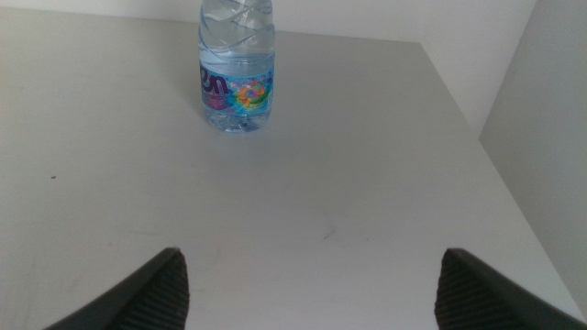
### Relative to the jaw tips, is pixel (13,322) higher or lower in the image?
Lower.

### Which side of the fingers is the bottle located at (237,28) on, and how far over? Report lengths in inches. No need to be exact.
Left: 2 inches.

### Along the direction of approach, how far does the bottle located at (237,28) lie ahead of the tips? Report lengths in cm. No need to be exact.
24 centimeters.

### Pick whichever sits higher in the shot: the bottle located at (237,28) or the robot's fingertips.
The bottle located at (237,28).

